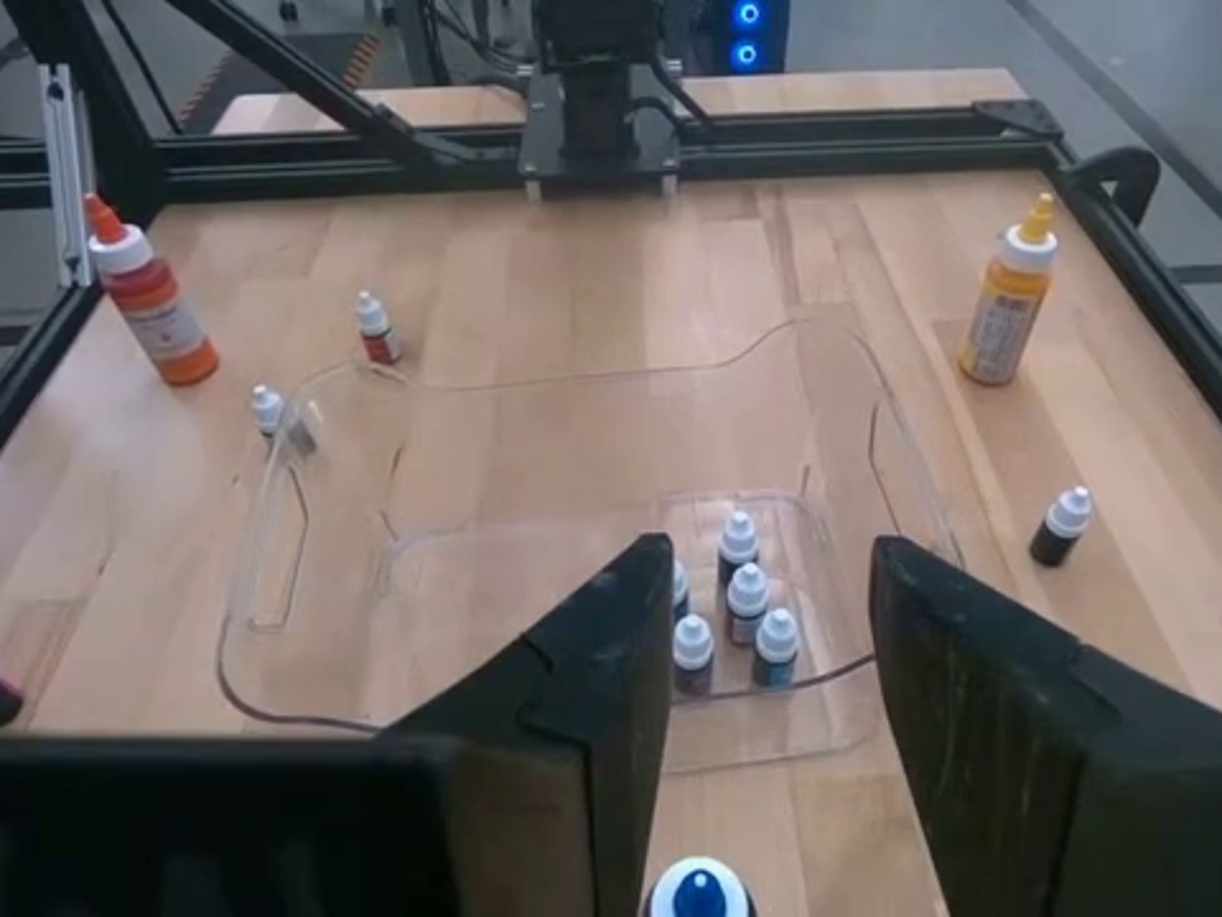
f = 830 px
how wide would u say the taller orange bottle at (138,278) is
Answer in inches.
1.4 inches

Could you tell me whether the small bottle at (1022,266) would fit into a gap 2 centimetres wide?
no

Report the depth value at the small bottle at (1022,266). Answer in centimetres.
45.3 centimetres

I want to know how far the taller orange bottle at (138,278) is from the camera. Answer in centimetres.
45.3 centimetres

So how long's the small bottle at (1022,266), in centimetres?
11.5 centimetres

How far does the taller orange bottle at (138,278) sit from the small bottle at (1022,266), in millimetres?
487 millimetres

